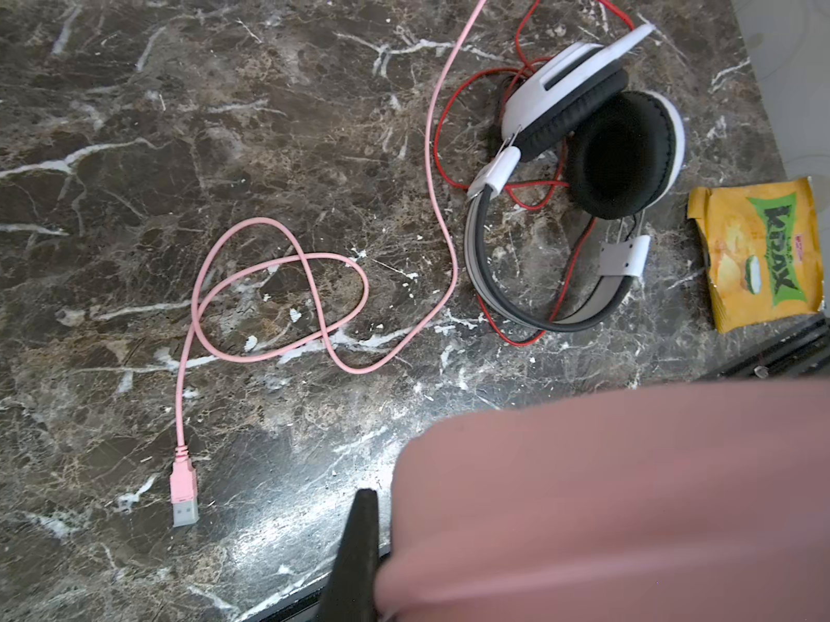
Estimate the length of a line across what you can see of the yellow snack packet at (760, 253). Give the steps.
True size ≈ 15.3 cm
Opposite edges: (746, 186), (775, 320)
Size in the image = √((775 − 746)² + (320 − 186)²) = 137 px
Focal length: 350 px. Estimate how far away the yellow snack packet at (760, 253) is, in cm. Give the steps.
Distance from the camera = focal length × true size / size in the image = 350 × 15.3 / 137 = 39.1 cm
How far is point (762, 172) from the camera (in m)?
0.454
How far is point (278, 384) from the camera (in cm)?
27.5
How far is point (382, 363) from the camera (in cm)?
29.8
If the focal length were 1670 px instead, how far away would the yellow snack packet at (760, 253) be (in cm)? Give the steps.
Distance from the camera = focal length × true size / size in the image = 1670 × 15.3 / 137 = 186.5 cm
